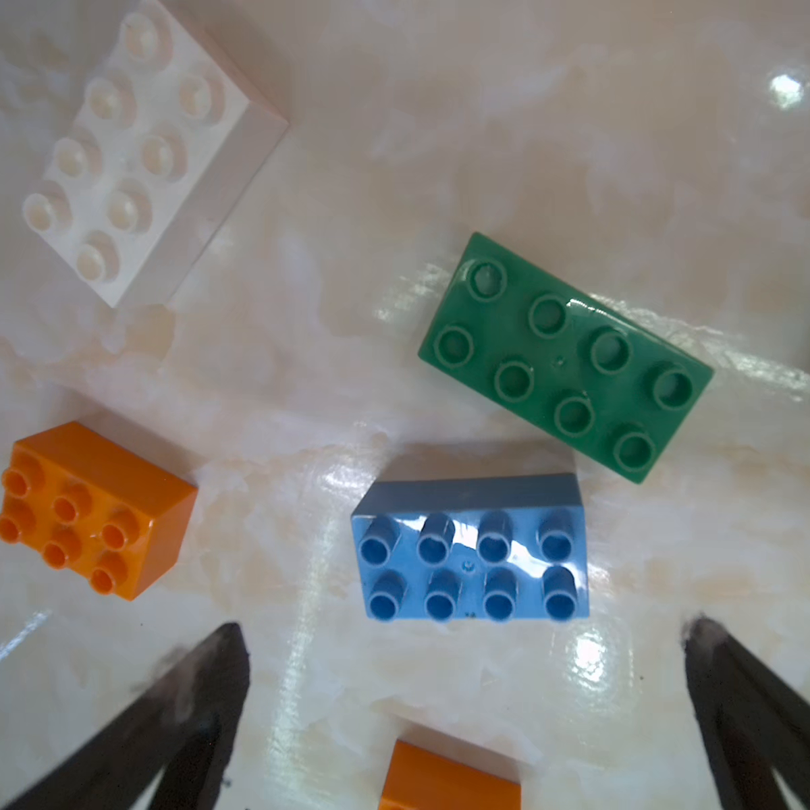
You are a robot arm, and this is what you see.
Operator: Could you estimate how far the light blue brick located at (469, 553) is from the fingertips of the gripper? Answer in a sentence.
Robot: From the end effector fingertips to the light blue brick located at (469, 553) it is 2.9 cm.
